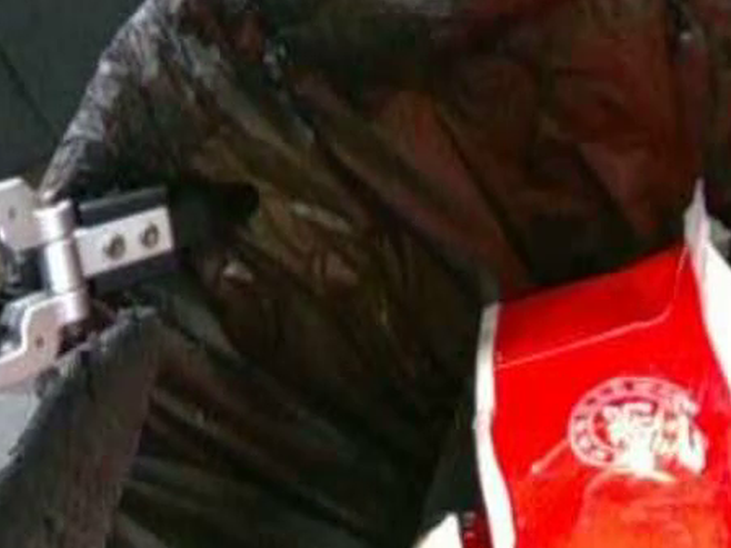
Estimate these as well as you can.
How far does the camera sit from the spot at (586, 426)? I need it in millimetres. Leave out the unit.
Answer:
237
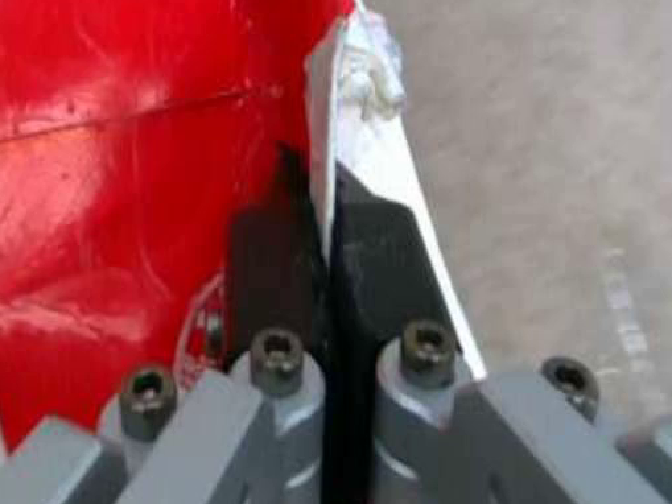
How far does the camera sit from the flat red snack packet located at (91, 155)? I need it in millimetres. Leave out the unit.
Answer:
120
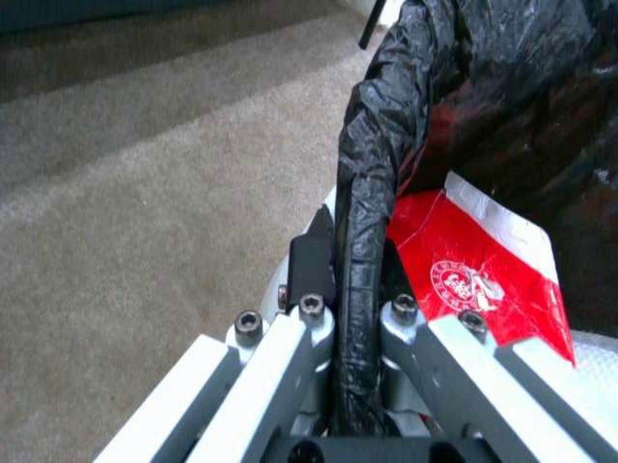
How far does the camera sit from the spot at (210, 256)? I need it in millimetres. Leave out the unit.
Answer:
494
